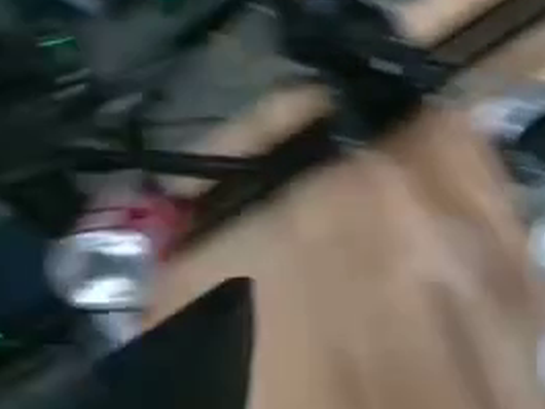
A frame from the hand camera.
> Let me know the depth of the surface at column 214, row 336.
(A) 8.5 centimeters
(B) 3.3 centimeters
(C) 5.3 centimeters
(A)
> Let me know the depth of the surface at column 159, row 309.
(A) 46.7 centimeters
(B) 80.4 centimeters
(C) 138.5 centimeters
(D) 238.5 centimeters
(B)
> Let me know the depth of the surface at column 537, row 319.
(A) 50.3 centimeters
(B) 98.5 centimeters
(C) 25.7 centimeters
(A)
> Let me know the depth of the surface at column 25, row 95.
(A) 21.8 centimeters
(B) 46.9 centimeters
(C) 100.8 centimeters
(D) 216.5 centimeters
(B)
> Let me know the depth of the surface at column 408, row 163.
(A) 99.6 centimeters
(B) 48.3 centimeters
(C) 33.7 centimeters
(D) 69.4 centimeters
(D)
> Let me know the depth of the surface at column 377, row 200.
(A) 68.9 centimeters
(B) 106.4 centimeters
(A)
